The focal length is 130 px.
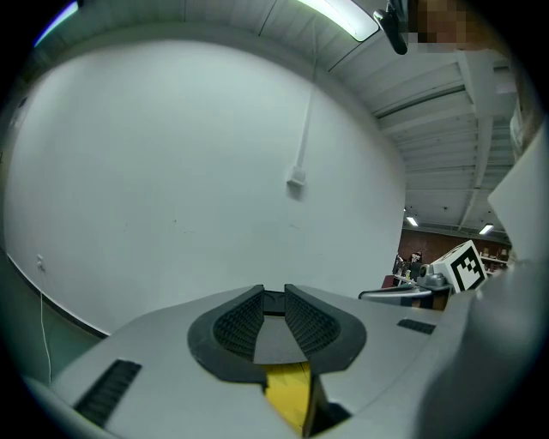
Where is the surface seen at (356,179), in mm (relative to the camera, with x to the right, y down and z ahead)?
(652, -332, 916)

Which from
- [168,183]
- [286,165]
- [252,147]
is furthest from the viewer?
[286,165]

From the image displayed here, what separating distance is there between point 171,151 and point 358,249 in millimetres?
1410

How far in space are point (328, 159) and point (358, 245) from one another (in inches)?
29.17

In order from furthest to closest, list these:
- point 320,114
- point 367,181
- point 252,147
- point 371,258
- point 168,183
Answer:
1. point 371,258
2. point 367,181
3. point 320,114
4. point 252,147
5. point 168,183

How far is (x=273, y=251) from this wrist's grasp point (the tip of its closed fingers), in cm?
57.7

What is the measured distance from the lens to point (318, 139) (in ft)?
2.444

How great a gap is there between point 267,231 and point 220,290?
0.387 metres

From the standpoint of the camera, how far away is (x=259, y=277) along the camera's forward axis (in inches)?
25.80

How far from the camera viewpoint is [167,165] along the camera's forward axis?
0.448 metres

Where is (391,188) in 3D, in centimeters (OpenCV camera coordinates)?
(139.4, -39.2, 122.1)

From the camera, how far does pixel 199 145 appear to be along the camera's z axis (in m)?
0.494

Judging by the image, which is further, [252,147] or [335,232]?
[335,232]

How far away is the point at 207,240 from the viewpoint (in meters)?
0.545

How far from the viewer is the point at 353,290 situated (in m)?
1.026

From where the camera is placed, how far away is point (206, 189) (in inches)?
20.80

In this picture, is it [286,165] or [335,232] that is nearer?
[286,165]

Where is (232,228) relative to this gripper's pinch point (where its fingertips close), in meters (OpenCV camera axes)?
(-0.207, -0.017, 0.478)

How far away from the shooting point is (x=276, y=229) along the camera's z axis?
2.215ft

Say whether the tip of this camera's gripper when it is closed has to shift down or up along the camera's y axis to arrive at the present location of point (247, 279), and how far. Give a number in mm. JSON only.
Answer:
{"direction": "down", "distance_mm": 255}

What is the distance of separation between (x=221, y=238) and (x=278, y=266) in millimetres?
338

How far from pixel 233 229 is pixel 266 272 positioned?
0.953ft

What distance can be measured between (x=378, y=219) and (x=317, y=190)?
2.849 ft

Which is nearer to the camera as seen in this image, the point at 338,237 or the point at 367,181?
the point at 338,237

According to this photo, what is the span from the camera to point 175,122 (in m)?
0.432

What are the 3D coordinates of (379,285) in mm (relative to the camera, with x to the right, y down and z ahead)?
(1332, 836, 1286)

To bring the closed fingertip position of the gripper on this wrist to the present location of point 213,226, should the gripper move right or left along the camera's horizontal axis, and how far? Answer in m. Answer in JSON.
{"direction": "left", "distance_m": 0.290}
